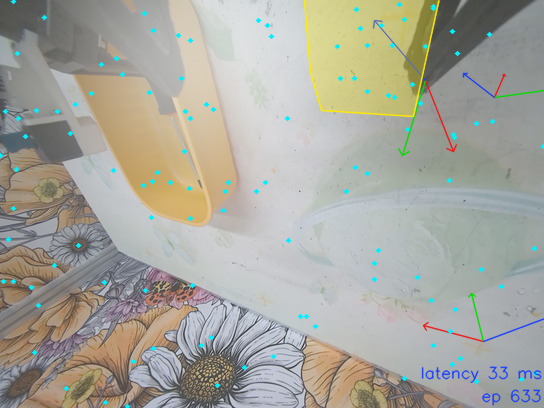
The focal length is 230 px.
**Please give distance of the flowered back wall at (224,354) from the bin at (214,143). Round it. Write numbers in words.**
Forty centimetres.

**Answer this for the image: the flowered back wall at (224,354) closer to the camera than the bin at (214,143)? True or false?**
False.

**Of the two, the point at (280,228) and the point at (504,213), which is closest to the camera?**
The point at (504,213).

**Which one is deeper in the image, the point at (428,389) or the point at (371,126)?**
The point at (428,389).

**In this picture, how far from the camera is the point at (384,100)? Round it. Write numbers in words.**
Eighteen centimetres.

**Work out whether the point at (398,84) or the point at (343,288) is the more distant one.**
The point at (343,288).

